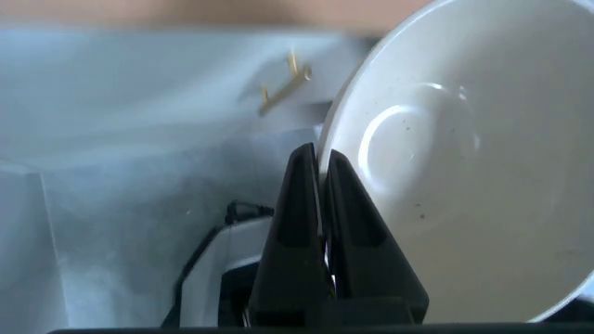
Looking through the camera, the bowl near (x=465, y=159) is about 160 millimetres away.
Looking through the camera, the spot at pixel (x=218, y=151) is about 895 millimetres away.
Looking through the camera, the spot at pixel (x=200, y=293) is about 656 millimetres away.
